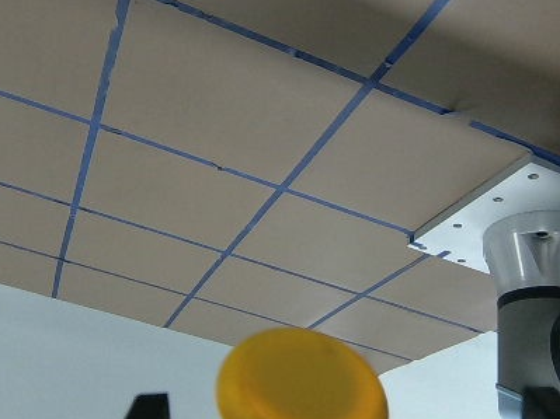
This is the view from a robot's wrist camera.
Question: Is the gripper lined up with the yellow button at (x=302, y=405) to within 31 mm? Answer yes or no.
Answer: Yes.

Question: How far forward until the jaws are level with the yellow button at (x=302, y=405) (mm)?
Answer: ~36 mm.

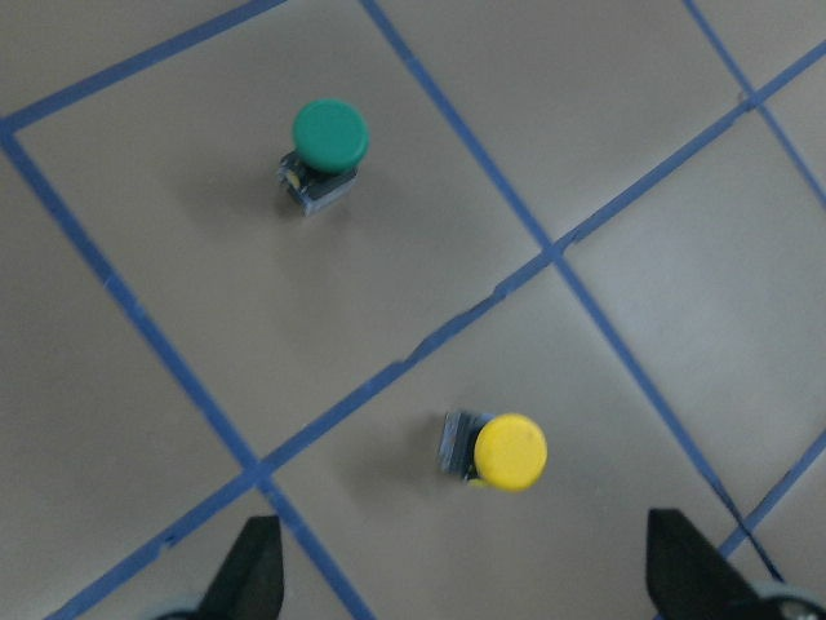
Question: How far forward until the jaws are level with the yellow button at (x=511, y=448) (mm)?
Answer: ~134 mm.

